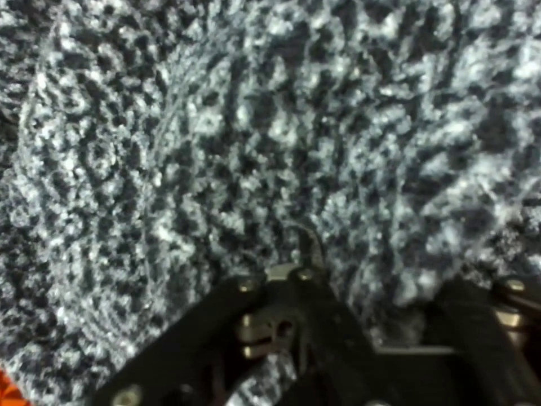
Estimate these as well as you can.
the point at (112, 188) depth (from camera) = 0.199 m
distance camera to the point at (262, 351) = 0.121 m
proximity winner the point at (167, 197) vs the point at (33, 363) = the point at (167, 197)
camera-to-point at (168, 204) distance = 0.168 m
